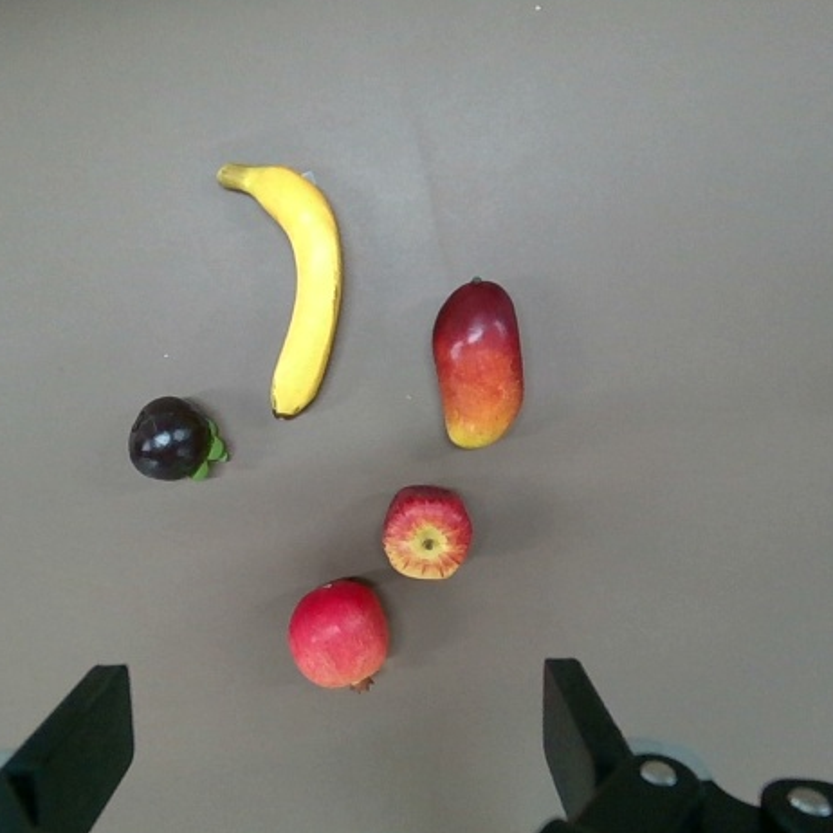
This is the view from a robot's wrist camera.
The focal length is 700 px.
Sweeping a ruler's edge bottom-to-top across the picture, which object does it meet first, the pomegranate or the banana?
The pomegranate

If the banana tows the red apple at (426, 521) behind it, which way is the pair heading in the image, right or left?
Left

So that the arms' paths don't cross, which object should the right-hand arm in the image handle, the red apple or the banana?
The red apple

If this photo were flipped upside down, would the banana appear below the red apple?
Yes

